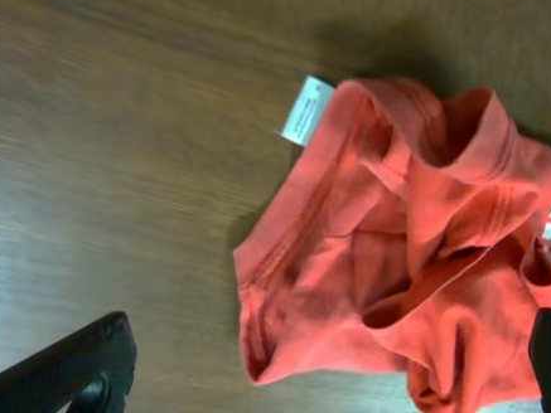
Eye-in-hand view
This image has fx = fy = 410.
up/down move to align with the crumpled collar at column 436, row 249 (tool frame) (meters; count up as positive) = -0.05
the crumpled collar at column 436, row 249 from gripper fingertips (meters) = 0.12
